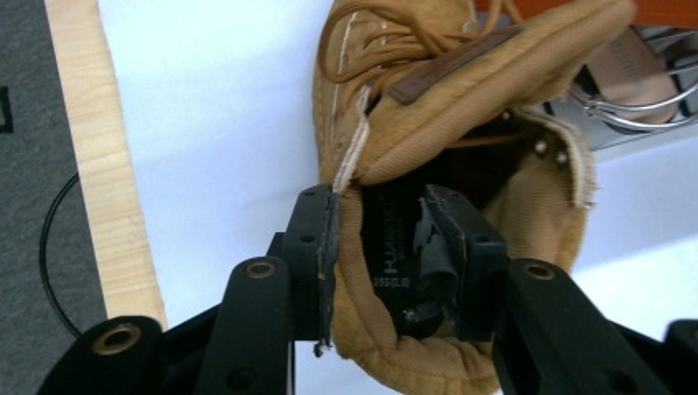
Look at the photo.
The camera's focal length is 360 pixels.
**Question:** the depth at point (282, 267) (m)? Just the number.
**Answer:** 0.07

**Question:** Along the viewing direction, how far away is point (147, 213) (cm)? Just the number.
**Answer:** 25

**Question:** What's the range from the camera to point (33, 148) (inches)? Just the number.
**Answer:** 34

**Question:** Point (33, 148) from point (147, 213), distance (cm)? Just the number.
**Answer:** 87

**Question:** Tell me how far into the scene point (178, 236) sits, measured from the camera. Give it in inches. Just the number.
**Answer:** 10

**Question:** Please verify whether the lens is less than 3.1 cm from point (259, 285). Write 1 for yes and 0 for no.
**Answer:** 0

